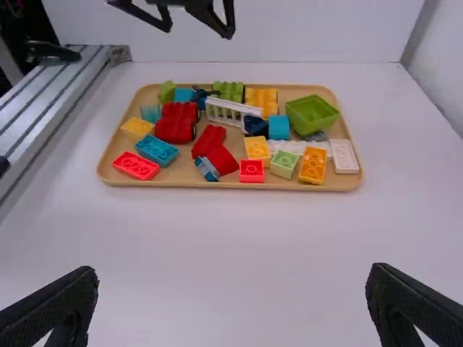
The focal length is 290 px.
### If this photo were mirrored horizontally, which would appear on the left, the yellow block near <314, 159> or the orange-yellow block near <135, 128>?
The yellow block

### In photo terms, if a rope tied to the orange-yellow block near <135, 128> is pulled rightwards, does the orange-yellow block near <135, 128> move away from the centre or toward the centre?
Toward the centre

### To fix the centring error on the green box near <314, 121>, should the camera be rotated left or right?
Right

